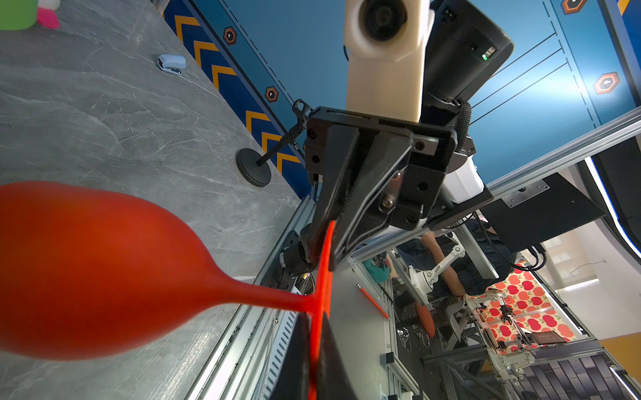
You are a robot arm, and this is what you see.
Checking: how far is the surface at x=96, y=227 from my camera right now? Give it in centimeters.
9.5 centimeters.

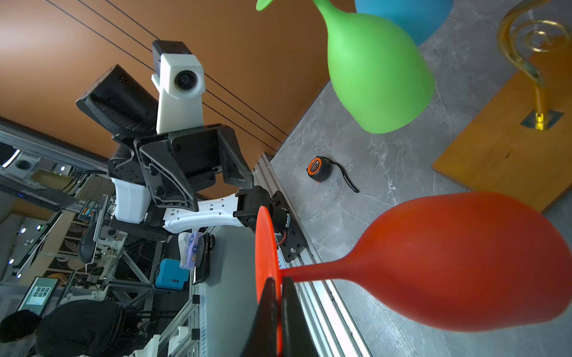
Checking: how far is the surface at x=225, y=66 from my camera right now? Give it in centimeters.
59.8 centimeters.

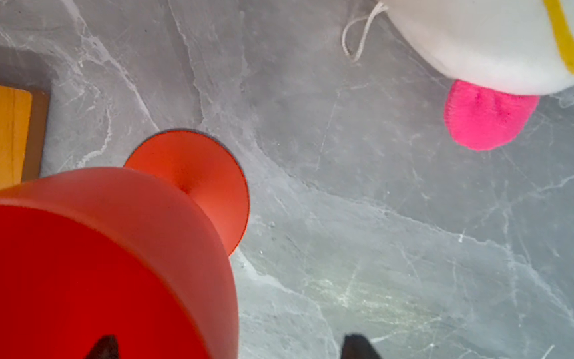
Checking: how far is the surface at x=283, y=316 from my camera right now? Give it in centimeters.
26.1 centimeters.

